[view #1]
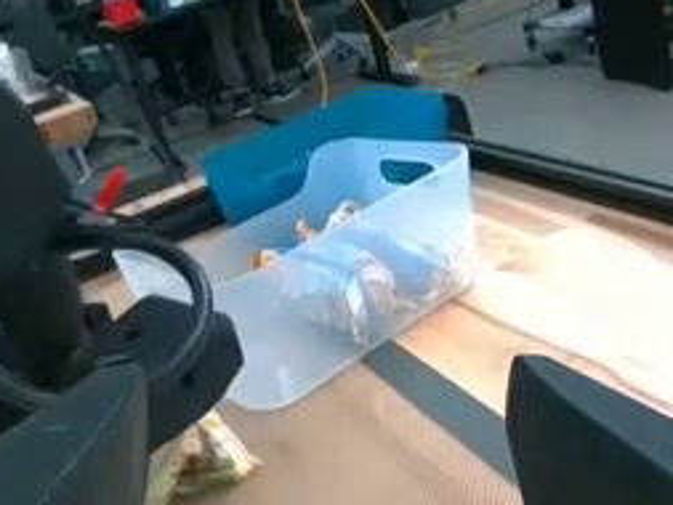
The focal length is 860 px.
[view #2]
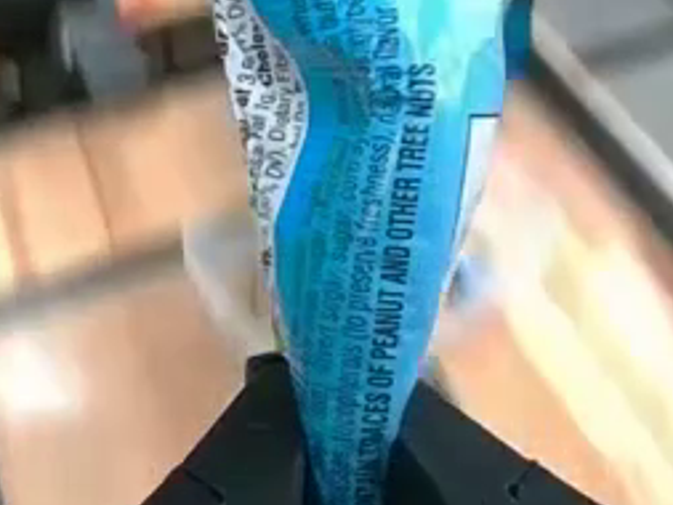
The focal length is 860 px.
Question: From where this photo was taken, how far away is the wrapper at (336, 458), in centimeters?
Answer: around 8.5 cm

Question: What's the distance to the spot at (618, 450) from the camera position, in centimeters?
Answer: around 51.1 cm

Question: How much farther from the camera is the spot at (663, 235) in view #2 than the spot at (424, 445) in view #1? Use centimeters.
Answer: 20.5 cm

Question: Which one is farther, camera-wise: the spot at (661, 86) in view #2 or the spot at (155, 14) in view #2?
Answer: the spot at (661, 86) in view #2

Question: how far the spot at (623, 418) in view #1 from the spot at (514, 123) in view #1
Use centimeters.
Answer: around 363.1 cm

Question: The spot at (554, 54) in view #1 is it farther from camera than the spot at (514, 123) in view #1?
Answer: yep

